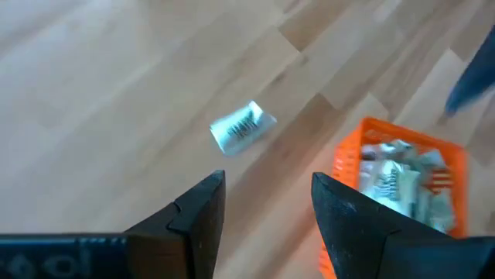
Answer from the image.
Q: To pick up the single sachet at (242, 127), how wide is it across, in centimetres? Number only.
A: 4
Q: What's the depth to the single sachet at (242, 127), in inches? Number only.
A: 10
